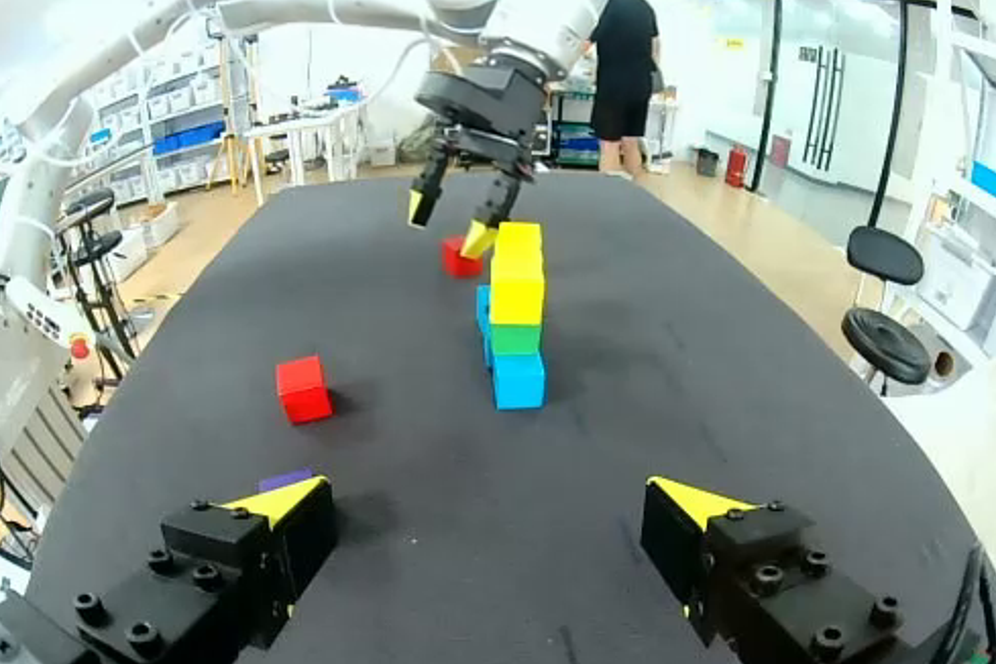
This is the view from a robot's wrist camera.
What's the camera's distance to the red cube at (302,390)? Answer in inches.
9.7 inches

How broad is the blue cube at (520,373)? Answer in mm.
32 millimetres

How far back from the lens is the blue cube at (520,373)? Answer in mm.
270 millimetres

